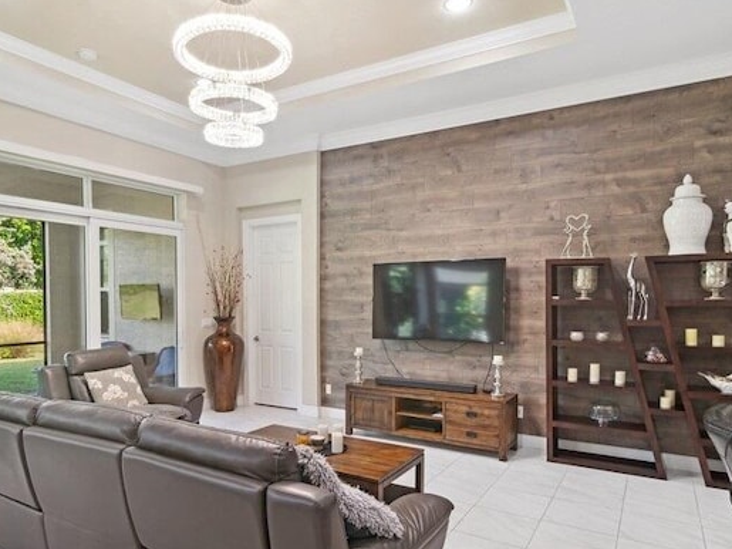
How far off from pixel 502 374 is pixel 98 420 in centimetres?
354

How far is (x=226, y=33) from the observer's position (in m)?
3.71

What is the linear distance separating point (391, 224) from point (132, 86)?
110 inches

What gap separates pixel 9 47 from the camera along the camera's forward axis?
3.79 meters

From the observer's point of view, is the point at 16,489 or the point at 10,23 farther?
the point at 10,23

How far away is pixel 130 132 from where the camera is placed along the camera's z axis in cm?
512

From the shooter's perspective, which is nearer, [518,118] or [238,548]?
[238,548]

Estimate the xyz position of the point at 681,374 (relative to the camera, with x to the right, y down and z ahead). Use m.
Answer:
(2.28, 0.73, 3.74)

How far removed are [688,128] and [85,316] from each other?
216 inches

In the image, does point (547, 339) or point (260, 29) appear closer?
point (260, 29)

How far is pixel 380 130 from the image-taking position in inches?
207

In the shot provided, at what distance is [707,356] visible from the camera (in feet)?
12.8

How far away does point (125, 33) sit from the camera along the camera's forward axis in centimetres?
370

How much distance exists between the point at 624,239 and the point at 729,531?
2.12 metres

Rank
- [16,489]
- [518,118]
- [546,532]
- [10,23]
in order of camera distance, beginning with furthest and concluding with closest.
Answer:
[518,118], [10,23], [546,532], [16,489]

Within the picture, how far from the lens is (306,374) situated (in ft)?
18.8

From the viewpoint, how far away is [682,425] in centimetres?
400

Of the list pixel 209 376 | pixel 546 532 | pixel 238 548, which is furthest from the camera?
pixel 209 376

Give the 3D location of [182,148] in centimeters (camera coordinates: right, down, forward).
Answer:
(-211, -144, 573)

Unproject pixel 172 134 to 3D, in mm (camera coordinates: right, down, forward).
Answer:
(-2102, -1521, 5426)

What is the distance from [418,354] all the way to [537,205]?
1.82 m

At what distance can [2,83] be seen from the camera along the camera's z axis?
4018 millimetres

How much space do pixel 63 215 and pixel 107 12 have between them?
6.76 ft
